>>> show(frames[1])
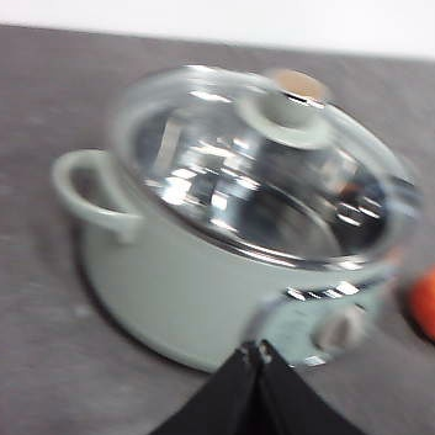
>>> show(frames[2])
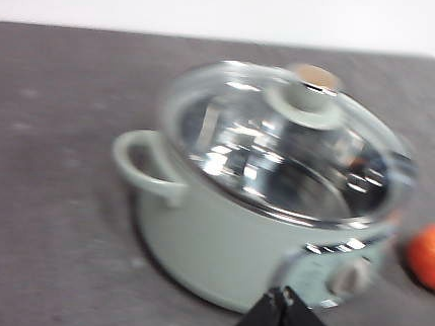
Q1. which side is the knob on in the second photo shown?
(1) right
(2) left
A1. (1) right

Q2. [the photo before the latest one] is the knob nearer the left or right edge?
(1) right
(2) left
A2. (1) right

